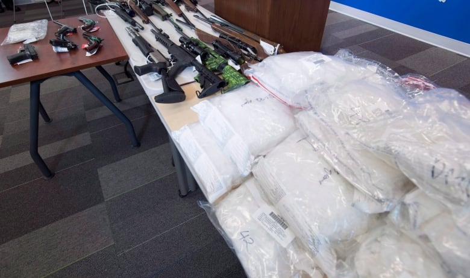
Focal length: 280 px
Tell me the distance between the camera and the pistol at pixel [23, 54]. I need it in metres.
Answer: 1.52 meters
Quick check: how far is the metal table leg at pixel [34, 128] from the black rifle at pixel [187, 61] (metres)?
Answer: 1.07 meters
